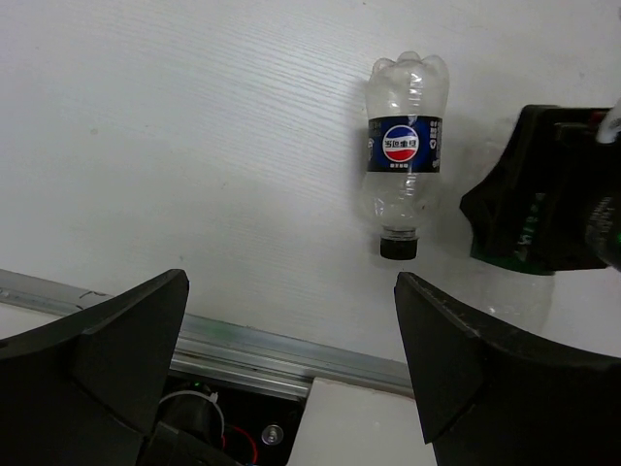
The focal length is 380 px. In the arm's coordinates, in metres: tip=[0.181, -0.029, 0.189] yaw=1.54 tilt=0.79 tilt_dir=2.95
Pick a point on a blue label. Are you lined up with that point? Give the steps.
Blue label: at (404, 143)
Going straight down, the gripper lands at: (264, 233)
Error right in the picture: about 0.098 m
Error up in the picture: about 0.070 m
Picture right, in the arm's axes = (cos(yaw), sin(yaw)) = (cos(1.54), sin(1.54)) = (0.031, 1.000)
Picture up, in the arm's axes = (-sin(yaw), cos(yaw)) = (-1.000, 0.031)
Move = error right * picture right + error up * picture up = 0.098 * (0.031, 1.000) + 0.070 * (-1.000, 0.031) = (-0.067, 0.100) m
New position = tip + move = (0.181, -0.029) + (-0.067, 0.100) = (0.114, 0.071) m
Length of the move = sqrt((-0.067)^2 + 0.100^2) = 0.120 m
Lined up (within 0.02 m)? 0.120 >= 0.02, so no
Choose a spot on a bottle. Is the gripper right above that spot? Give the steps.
Bottle: at (406, 87)
Going straight down, the gripper lands at: (264, 233)
Error right in the picture: about 0.100 m
Error up in the picture: about 0.110 m
Picture right, in the arm's axes = (cos(yaw), sin(yaw)) = (cos(1.54), sin(1.54)) = (0.031, 1.000)
Picture up, in the arm's axes = (-sin(yaw), cos(yaw)) = (-1.000, 0.031)
Move = error right * picture right + error up * picture up = 0.100 * (0.031, 1.000) + 0.110 * (-1.000, 0.031) = (-0.107, 0.103) m
New position = tip + move = (0.181, -0.029) + (-0.107, 0.103) = (0.074, 0.074) m
Length of the move = sqrt((-0.107)^2 + 0.103^2) = 0.149 m
Lined up (within 0.02 m)? 0.149 >= 0.02, so no
